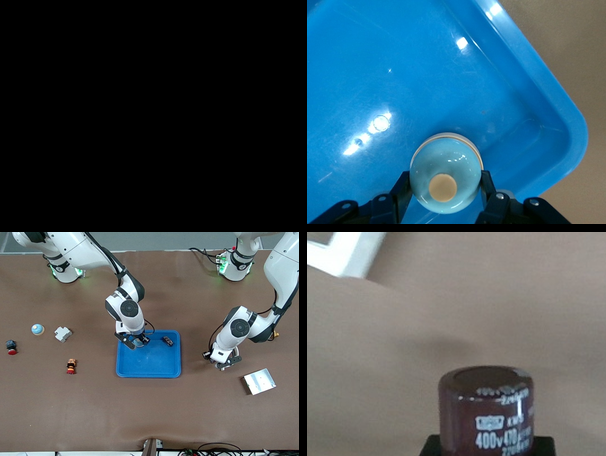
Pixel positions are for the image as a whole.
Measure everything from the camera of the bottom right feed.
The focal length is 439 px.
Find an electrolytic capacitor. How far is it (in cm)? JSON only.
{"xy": [484, 447], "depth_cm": 12.7}
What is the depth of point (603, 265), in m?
0.175
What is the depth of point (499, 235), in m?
0.171
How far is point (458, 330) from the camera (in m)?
0.176
